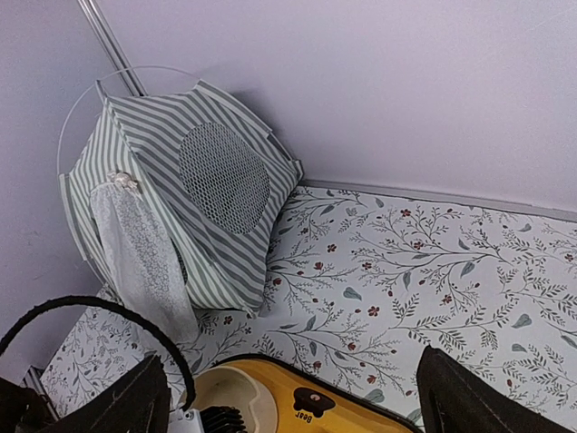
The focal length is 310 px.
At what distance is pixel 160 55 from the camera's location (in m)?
0.60

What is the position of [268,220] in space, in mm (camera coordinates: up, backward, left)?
(-6, -532, 35)

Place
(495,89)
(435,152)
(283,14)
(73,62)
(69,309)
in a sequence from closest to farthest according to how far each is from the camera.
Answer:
(495,89)
(283,14)
(435,152)
(73,62)
(69,309)

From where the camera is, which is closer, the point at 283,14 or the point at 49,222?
the point at 283,14

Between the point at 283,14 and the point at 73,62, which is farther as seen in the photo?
the point at 73,62

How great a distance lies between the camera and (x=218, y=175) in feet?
1.53

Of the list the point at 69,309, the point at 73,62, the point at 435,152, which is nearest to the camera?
the point at 435,152

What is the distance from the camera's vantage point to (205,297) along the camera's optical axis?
0.45 metres

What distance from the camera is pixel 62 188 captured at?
0.43m

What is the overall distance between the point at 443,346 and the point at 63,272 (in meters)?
0.82

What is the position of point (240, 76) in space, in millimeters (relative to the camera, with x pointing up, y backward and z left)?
(271, -555, 93)

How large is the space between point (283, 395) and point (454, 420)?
306 mm

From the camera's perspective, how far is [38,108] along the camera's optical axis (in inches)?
20.40

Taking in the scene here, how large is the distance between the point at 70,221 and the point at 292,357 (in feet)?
1.46

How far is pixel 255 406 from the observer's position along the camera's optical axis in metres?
0.33

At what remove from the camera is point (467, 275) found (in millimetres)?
398

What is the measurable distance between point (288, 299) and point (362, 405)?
205mm

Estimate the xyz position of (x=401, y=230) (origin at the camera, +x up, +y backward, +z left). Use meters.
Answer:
(-0.023, -0.499, -0.190)

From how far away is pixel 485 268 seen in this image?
15.45 inches

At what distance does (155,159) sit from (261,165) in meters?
0.22

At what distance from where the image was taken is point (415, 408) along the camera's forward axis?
30.4 centimetres

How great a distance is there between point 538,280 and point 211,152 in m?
0.54
